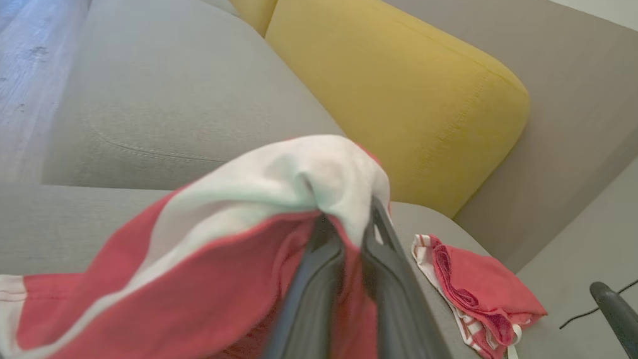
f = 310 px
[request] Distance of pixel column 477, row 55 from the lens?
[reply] about 25.4 in
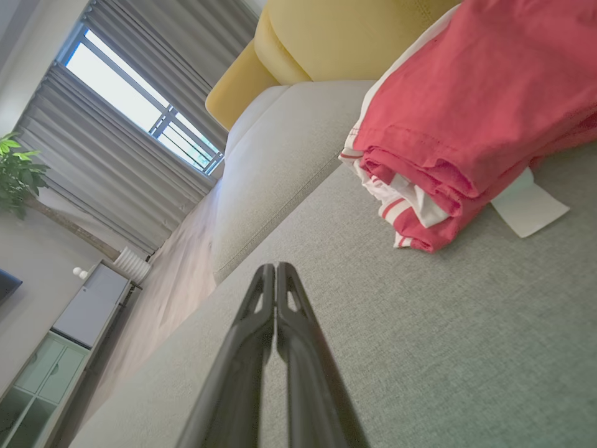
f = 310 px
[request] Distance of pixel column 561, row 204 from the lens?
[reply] about 6.5 in
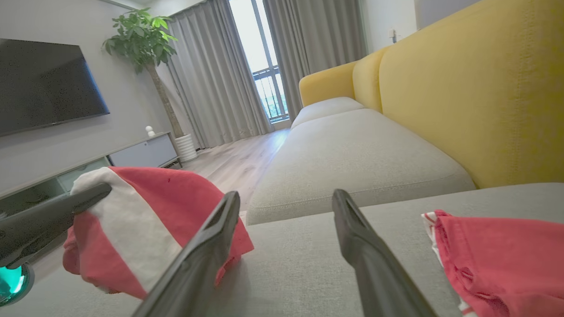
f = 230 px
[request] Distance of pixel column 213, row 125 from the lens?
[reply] about 155.4 in
